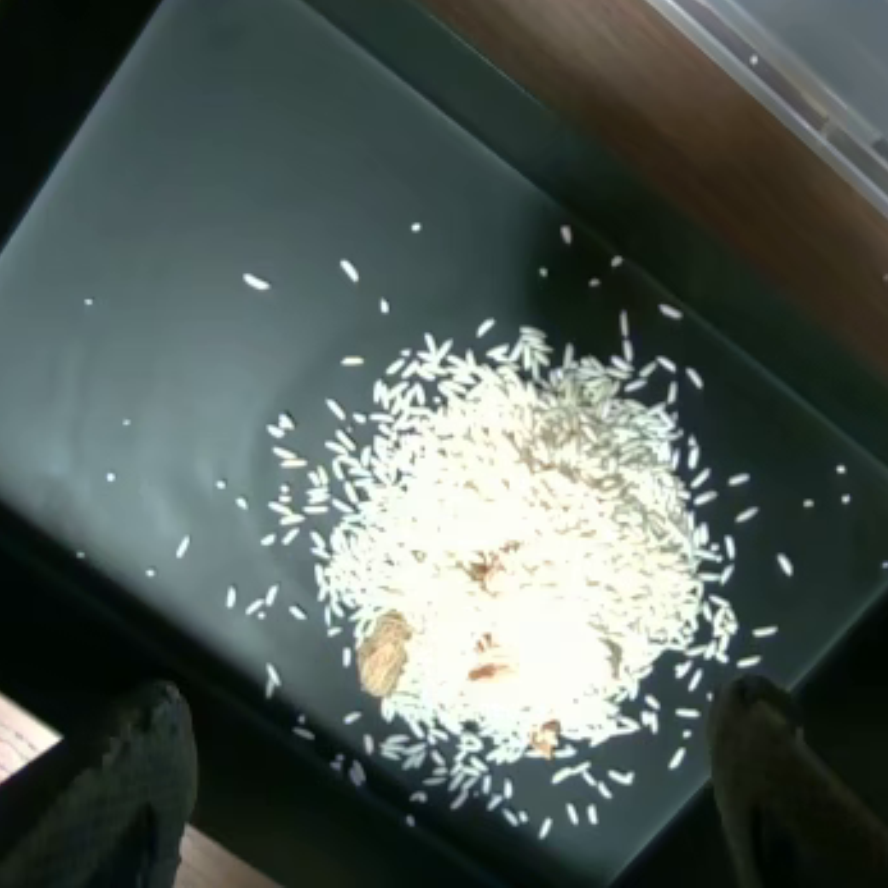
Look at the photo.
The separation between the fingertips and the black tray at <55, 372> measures 174 millimeters.
